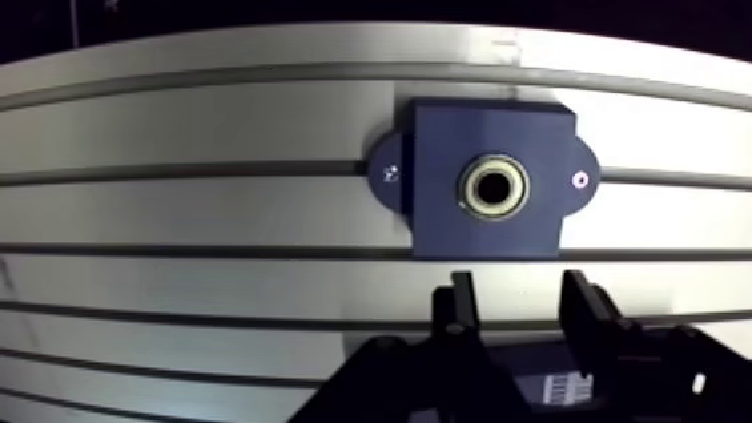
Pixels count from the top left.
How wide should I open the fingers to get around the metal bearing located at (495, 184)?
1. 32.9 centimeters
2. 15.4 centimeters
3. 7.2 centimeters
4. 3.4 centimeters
4. 3.4 centimeters

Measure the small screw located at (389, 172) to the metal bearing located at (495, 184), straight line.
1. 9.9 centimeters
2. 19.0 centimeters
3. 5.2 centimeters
3. 5.2 centimeters

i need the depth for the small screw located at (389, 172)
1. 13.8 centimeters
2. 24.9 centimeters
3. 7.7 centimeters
2. 24.9 centimeters

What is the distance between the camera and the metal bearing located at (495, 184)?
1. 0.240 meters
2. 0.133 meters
1. 0.240 meters

